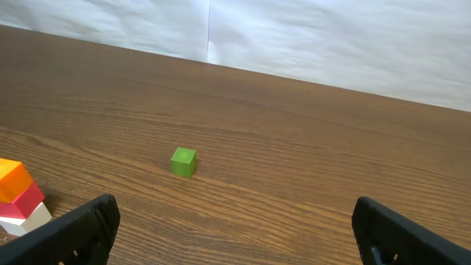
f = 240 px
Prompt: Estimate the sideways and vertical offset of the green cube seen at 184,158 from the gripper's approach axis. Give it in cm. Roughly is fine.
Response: left 7 / down 11

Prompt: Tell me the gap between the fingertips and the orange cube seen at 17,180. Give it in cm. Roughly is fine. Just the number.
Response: 23

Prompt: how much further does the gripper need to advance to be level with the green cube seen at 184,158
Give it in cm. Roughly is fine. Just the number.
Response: 19

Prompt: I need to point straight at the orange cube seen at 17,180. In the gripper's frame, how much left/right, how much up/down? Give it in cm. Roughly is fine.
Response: left 20 / down 6

